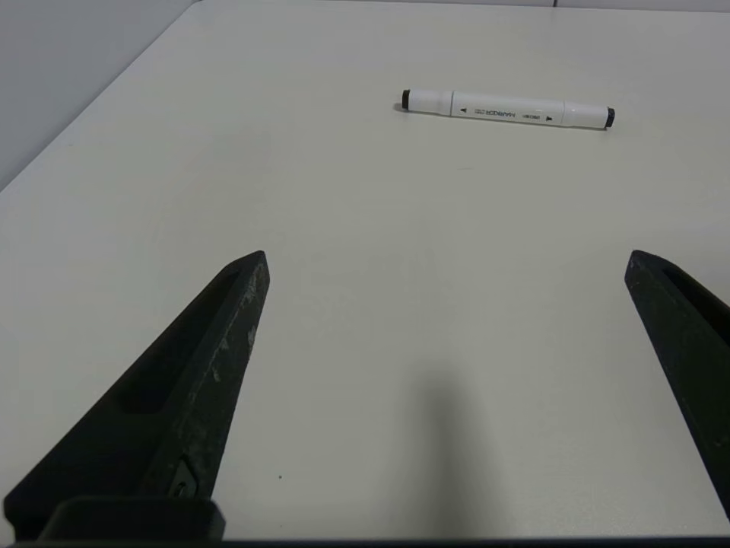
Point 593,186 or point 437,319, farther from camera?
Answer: point 593,186
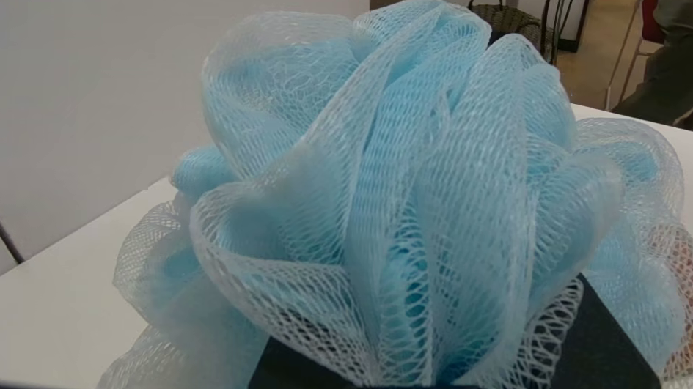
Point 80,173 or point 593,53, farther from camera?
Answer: point 593,53
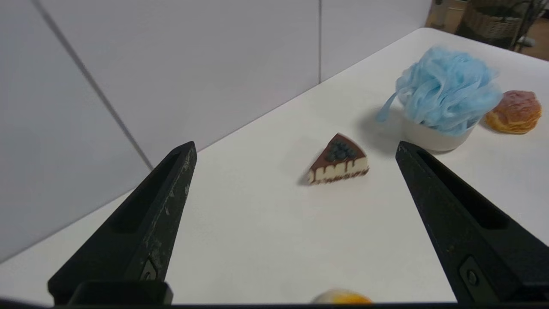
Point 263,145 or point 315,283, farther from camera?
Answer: point 263,145
